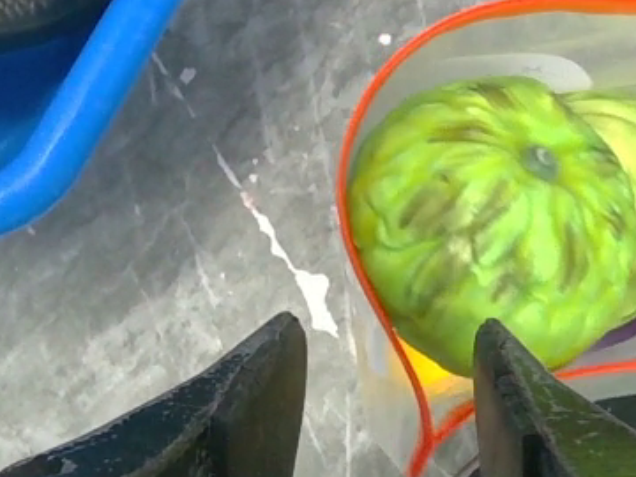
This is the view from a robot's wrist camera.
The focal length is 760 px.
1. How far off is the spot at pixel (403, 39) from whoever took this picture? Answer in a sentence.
The distance between the lens and the spot at pixel (403, 39) is 43.3 centimetres.
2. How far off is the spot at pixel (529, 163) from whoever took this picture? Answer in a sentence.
The distance between the lens and the spot at pixel (529, 163) is 15.8 centimetres.
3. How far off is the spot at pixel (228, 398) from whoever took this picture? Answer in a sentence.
The distance between the lens and the spot at pixel (228, 398) is 10.0 centimetres.
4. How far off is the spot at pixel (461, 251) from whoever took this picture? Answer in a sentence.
The distance between the lens and the spot at pixel (461, 251) is 15.3 centimetres.
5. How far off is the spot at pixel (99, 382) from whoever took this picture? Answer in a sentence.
The distance between the lens and the spot at pixel (99, 382) is 36.6 centimetres.
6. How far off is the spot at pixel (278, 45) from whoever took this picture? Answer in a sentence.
The distance between the lens and the spot at pixel (278, 45) is 41.0 centimetres.
